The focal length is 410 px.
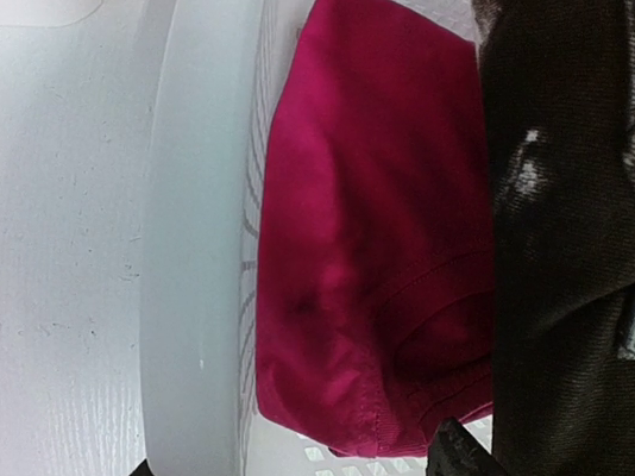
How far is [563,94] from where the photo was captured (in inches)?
3.27

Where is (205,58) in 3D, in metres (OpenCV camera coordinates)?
(-0.020, -0.032, 0.067)

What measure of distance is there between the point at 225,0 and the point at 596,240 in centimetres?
9.5

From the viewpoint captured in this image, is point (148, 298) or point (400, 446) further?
point (400, 446)

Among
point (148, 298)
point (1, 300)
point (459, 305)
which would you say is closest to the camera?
point (148, 298)

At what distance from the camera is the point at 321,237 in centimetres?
15.6

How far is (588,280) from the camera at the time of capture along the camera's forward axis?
0.079 meters

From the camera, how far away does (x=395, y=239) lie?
170 mm

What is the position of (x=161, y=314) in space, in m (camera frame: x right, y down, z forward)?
(-0.026, 0.013, 0.063)

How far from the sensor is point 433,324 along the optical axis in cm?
17.4

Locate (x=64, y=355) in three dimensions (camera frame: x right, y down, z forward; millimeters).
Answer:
(-105, 49, 142)

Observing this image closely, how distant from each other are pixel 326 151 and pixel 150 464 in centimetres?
12.8

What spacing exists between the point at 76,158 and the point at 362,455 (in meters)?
0.161

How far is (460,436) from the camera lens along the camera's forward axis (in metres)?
0.081

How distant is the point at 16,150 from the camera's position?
13.6cm

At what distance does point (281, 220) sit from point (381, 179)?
46 millimetres

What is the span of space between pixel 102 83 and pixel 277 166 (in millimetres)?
86

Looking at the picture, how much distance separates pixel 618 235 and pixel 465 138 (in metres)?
0.117

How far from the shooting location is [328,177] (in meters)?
0.159

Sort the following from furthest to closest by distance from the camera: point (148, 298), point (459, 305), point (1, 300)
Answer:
point (459, 305), point (1, 300), point (148, 298)

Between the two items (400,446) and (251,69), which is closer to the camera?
(251,69)

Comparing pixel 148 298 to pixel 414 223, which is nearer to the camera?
pixel 148 298

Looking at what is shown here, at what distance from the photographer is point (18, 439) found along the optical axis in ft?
0.428
